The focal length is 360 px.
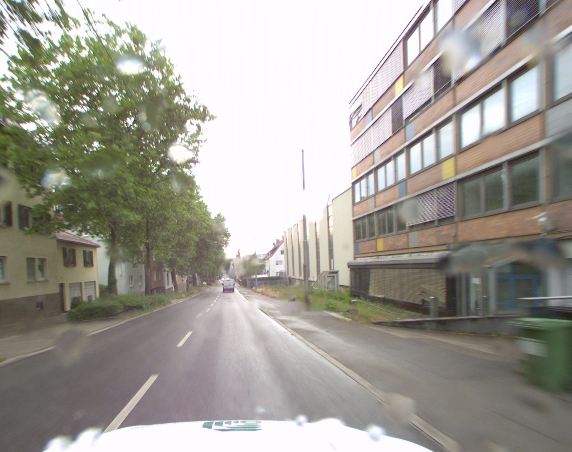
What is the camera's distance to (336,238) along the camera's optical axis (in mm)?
39920

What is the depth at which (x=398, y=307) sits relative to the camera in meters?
24.8

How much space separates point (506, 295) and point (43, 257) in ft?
86.1

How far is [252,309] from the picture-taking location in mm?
21747

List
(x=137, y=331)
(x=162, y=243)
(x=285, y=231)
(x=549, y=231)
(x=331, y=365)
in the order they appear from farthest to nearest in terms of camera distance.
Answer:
(x=285, y=231) > (x=162, y=243) > (x=549, y=231) > (x=137, y=331) > (x=331, y=365)

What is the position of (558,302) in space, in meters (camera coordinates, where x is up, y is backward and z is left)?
(-1.20, -6.06, -4.01)

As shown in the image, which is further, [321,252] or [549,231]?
[321,252]

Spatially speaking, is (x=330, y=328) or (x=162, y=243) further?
(x=162, y=243)

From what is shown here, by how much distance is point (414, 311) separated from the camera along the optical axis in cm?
2227

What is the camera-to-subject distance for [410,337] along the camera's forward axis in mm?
9750

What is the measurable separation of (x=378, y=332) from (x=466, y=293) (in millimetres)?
10861

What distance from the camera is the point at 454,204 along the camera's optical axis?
20448 mm

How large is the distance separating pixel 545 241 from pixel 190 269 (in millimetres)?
49982

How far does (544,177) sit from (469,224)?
4383mm

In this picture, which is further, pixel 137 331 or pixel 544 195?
pixel 544 195

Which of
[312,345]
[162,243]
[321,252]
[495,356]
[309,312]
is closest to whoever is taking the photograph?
[495,356]

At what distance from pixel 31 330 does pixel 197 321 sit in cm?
696

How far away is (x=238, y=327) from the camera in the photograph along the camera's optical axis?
12733 millimetres

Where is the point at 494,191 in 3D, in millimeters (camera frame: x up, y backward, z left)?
(1483, -20311, -10011)

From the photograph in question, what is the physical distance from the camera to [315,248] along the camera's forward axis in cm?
4873

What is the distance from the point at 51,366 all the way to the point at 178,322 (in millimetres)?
8412

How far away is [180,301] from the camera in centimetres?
3256

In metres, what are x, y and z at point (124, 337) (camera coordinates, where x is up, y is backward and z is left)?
(-3.34, -10.12, 4.93)
